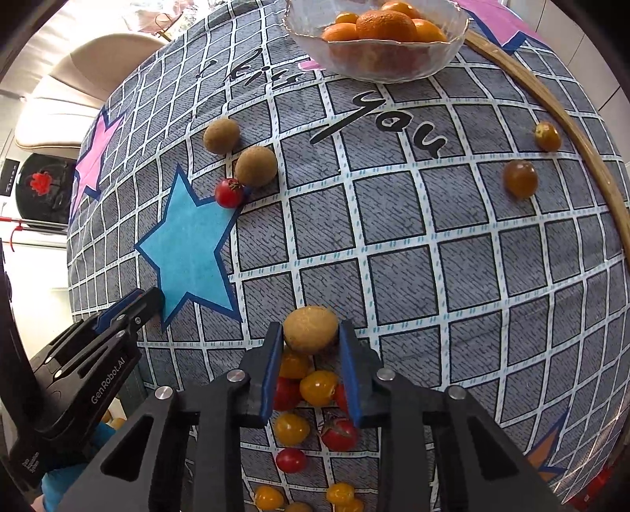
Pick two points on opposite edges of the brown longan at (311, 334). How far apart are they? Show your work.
Real size ≈ 2.4 cm
Edges: (308, 305), (314, 354)
Size in the image = √((314 − 308)² + (354 − 305)²) = 49 px
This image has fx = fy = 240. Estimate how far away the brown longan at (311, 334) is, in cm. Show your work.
Depth = focal length × real size ÷ size in the image = 240 × 2.4 ÷ 49 = 11.8 cm
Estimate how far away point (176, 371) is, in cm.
16.7
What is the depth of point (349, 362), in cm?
8.5
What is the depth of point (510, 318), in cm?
10.0
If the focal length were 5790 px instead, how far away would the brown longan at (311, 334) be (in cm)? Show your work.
Depth = focal length × real size ÷ size in the image = 5790 × 2.4 ÷ 49 = 283.6 cm
